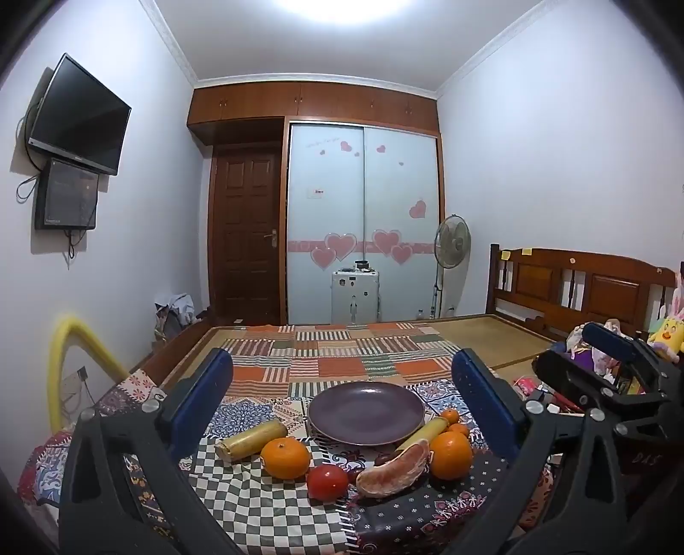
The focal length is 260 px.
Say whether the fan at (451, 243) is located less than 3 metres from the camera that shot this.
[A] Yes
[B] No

[A] Yes

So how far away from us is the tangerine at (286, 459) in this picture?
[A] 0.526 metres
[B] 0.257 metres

[B] 0.257 metres

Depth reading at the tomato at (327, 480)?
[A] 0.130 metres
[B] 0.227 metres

[B] 0.227 metres

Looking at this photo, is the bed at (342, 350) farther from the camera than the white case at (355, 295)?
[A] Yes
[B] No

[B] No

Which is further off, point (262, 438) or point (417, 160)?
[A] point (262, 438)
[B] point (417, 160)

[B] point (417, 160)

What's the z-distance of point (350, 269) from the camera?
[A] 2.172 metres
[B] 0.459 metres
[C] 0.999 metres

[A] 2.172 metres

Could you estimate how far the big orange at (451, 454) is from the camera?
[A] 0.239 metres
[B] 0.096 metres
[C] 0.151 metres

[A] 0.239 metres

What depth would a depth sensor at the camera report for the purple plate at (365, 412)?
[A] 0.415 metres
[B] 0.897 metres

[A] 0.415 metres

